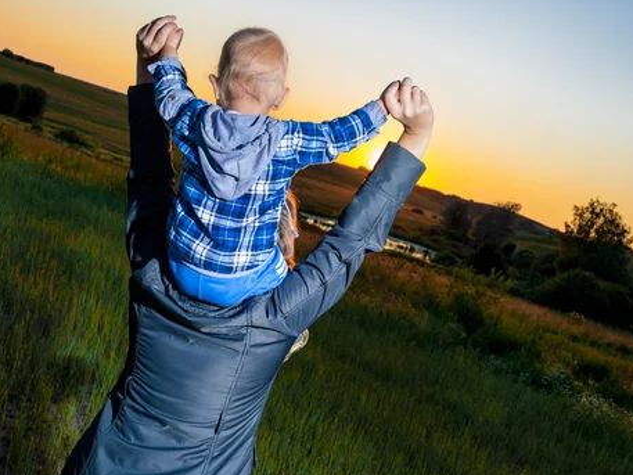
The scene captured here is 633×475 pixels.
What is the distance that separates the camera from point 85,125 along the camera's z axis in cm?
6857

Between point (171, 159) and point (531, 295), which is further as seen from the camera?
point (531, 295)

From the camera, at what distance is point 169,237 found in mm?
1371

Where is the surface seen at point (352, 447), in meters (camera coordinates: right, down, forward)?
(0.25, 1.45, 4.29)

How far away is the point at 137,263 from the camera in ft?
4.78

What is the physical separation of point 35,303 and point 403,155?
3386 mm

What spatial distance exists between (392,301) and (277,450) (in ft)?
36.7

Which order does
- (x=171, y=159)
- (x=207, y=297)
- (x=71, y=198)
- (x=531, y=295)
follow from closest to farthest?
(x=207, y=297) → (x=171, y=159) → (x=71, y=198) → (x=531, y=295)

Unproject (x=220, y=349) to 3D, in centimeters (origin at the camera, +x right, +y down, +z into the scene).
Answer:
(-20, 24, 130)

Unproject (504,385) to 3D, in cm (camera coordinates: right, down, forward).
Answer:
(300, 236, 1006)

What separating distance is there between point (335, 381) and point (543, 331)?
15.8 meters

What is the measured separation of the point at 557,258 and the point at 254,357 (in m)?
62.8

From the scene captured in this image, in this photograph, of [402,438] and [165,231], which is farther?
[402,438]

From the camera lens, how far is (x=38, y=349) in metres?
3.46

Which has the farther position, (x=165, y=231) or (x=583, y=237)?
(x=583, y=237)

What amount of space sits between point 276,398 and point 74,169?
13.8 metres

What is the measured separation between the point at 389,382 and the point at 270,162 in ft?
20.9

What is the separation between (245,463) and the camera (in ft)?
4.84

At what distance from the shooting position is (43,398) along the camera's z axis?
294 centimetres

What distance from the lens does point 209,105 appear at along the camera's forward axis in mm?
1317

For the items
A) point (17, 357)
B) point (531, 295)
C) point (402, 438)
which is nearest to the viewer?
point (17, 357)

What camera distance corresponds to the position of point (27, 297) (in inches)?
161

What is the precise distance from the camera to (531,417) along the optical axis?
8732 millimetres
